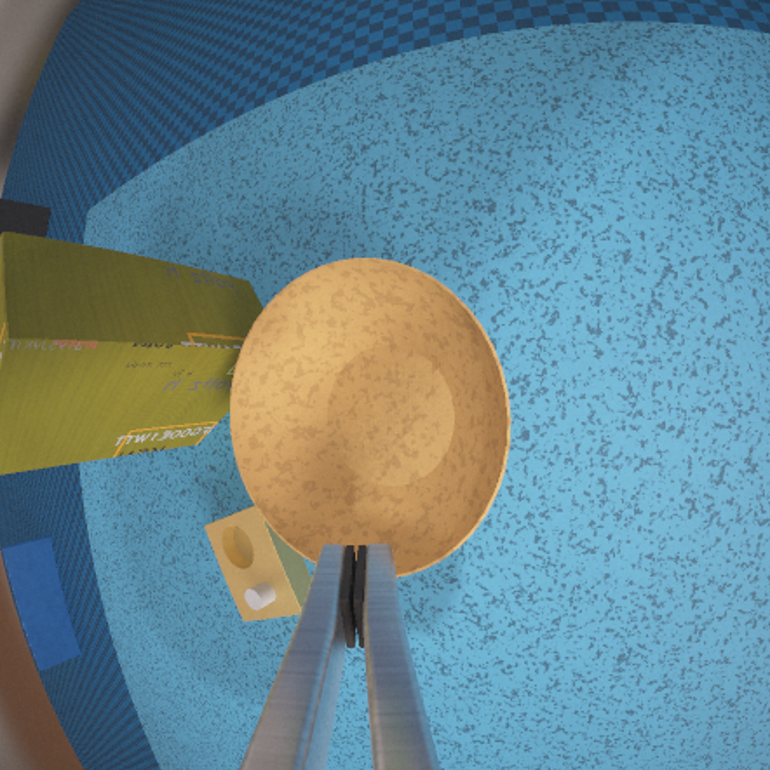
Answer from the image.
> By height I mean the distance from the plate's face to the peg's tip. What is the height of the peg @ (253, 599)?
1.3 cm
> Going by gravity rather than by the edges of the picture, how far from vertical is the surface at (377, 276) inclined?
31 deg
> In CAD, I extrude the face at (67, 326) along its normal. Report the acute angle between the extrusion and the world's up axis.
90 deg
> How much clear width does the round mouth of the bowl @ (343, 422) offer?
13.2 cm
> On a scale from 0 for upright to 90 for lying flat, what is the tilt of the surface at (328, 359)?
47 deg
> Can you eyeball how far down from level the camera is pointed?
63 deg
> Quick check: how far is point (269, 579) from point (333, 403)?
11.3 cm
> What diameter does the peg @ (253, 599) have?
1.4 cm
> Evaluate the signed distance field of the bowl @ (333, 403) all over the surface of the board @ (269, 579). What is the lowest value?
3.6 cm
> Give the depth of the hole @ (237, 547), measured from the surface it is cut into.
1.1 cm
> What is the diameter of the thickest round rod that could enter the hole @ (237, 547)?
2.8 cm
